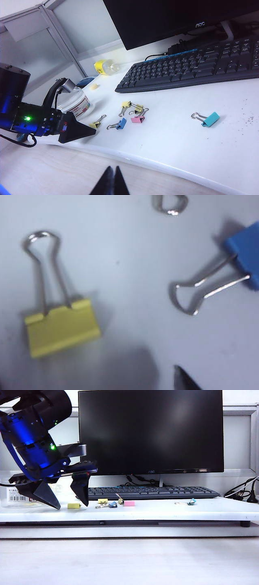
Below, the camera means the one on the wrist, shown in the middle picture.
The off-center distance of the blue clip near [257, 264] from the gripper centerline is 6.7 cm to the right.
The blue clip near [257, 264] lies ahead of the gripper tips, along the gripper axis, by 3.7 cm.
